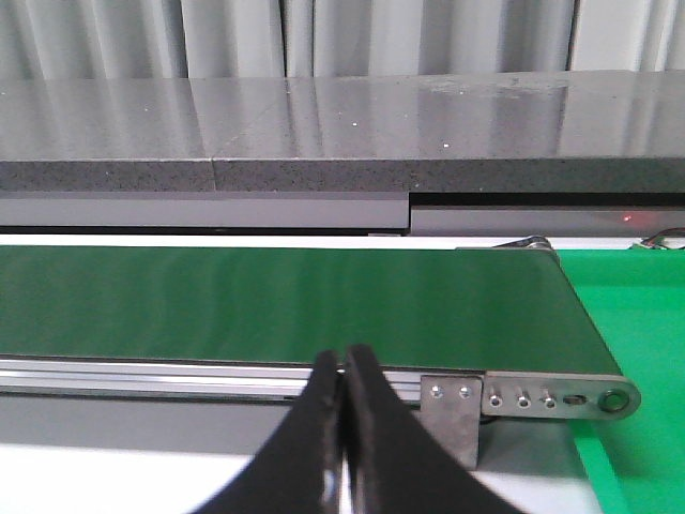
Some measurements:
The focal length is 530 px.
(1) If we only count the gripper's forward direction, how far is the metal bracket from the fingertips? Tell me briefly.
Solution: 14.9 cm ahead.
(2) The metal bracket sits on which side of the fingers, left or right? Tell me briefly.
Solution: Going by the photo, right.
